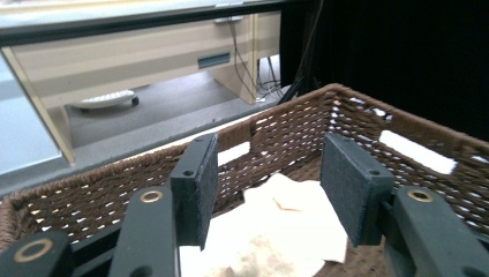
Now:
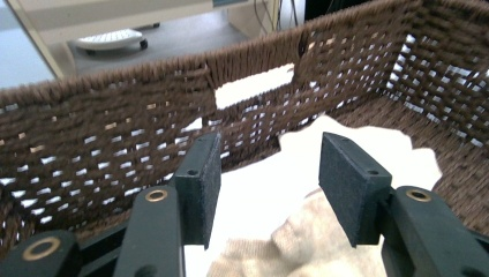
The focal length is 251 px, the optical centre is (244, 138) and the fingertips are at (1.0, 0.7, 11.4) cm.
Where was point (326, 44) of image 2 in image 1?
[270, 126]
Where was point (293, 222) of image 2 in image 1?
[241, 252]
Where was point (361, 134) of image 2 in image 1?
[304, 186]
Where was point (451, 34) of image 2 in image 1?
[355, 114]
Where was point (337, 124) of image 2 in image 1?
[287, 179]
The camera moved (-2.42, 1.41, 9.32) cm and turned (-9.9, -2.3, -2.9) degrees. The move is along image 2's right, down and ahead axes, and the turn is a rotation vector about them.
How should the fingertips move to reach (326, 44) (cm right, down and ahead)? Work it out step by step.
Same point in image 1: (270, 126)
Lens distortion: small
Corrected for the turn = (270, 126) rotated by (9.9, 2.3, 2.9) degrees = (283, 83)
Shift in x = 283 - 326 = -43 px
Pixels from centre = 283 - 244 = 39 px
Depth = (focal length * move right - pixels from centre * move ahead) / shift = (251 * (-2.42) - 39 * 9.32) / (-43) = (-607.42 - 363.48) / (-43) = -970.9 / (-43) = 22.6 cm
Right of the camera = (x - centre x) * depth / focal length = (326 - 244) * 22.6 / 251 = 7.4 cm
Down from the camera = (y - centre y) * depth / focal length = (44 - 138) * 22.6 / 251 = -8.5 cm
From the fingertips = (right, down, depth) - fingertips = (7.4, -8.5, 22.6) - (1.0, 0.7, 11.4) = (6.4, -9.2, 11.2) cm
Would the fingertips close on that exact spot? no
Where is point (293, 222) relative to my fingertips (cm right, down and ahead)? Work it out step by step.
Same point in image 1: (241, 252)
Lens distortion: small
Corrected for the turn = (241, 252) rotated by (9.9, 2.3, 2.9) degrees = (247, 203)
Shift in x = 247 - 293 = -46 px
Pixels from centre = 247 - 244 = 3 px
Depth = (focal length * move right - pixels from centre * move ahead) / shift = (251 * (-2.42) - 3 * 9.32) / (-46) = (-607.42 - 27.96) / (-46) = -635.38 / (-46) = 13.8 cm
Right of the camera = (x - centre x) * depth / focal length = (293 - 244) * 13.8 / 251 = 2.7 cm
Down from the camera = (y - centre y) * depth / focal length = (222 - 138) * 13.8 / 251 = 4.6 cm
From the fingertips = (right, down, depth) - fingertips = (2.7, 4.6, 13.8) - (1.0, 0.7, 11.4) = (1.7, 3.9, 2.4) cm
Would the fingertips close on that exact spot? no
